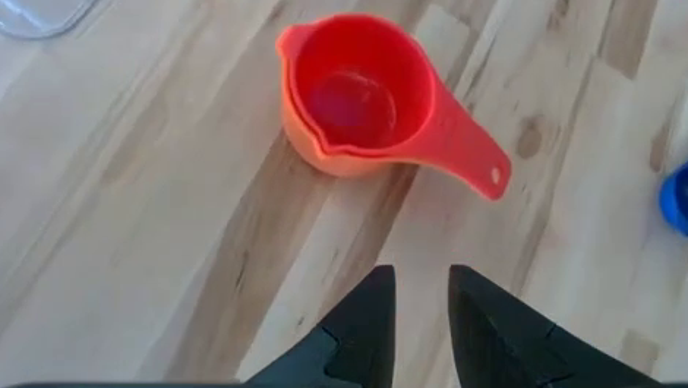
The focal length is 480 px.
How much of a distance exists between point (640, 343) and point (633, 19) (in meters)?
0.266

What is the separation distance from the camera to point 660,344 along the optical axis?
31.6cm

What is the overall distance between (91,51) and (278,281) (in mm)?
170

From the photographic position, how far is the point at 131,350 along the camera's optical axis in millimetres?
251

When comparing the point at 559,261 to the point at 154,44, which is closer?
the point at 154,44

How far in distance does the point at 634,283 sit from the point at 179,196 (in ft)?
1.025

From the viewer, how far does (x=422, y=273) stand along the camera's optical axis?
0.962ft

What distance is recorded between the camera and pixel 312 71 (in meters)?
0.273

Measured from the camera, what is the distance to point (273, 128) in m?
0.297

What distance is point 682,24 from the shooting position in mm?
398

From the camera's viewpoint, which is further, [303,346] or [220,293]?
[220,293]

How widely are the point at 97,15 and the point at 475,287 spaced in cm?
29.0

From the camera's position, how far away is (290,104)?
0.244 m

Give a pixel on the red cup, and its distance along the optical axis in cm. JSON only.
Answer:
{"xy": [353, 91], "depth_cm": 29.6}

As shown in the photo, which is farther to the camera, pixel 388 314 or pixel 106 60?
pixel 106 60

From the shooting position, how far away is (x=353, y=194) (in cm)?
29.7

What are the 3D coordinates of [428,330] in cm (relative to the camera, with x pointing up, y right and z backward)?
(-8.3, 5.2, -28.5)

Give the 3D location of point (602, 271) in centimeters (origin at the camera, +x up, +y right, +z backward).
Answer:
(-5.5, 18.4, -32.1)
